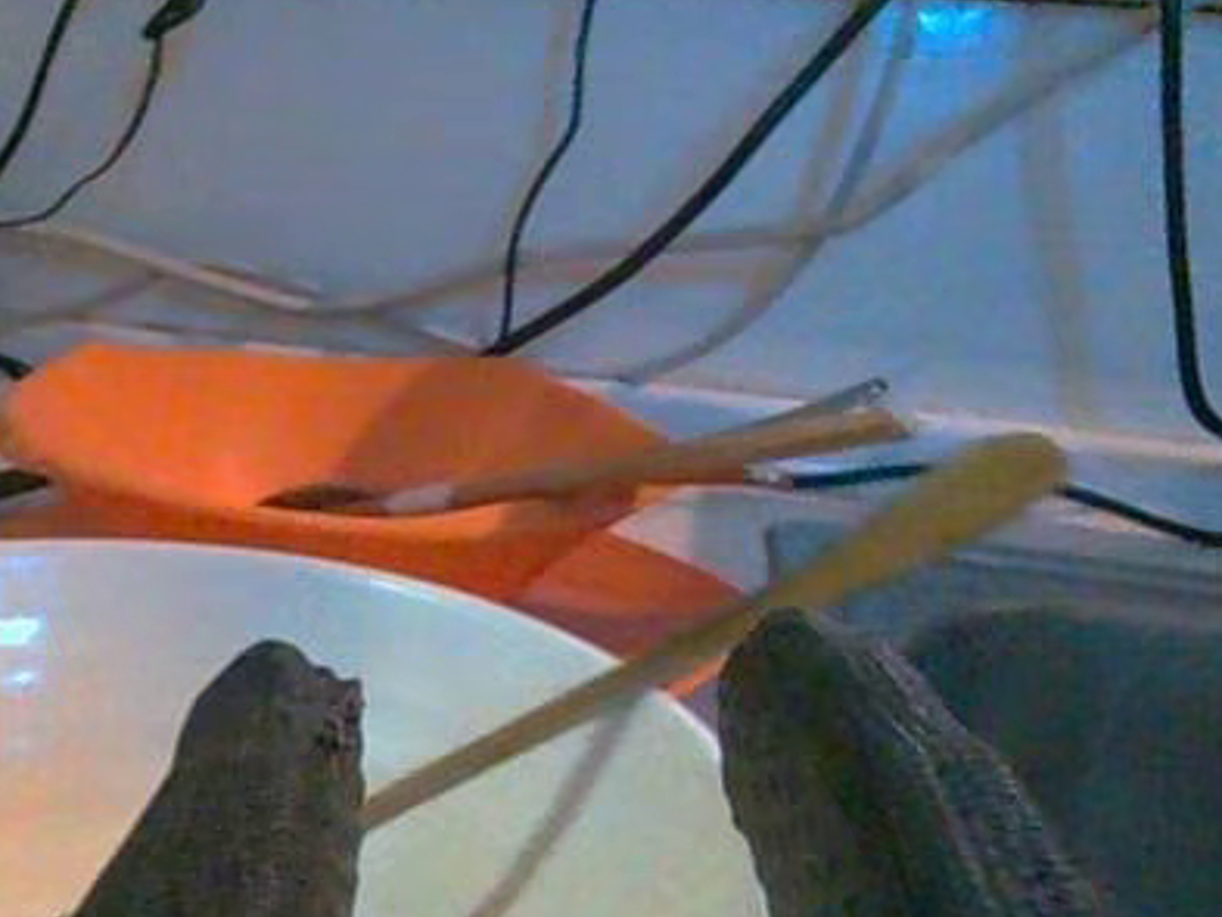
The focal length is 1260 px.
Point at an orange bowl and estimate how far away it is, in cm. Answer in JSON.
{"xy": [166, 442], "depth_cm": 37.8}
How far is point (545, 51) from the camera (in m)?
0.48
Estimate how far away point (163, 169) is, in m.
0.53
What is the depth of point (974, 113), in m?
0.46
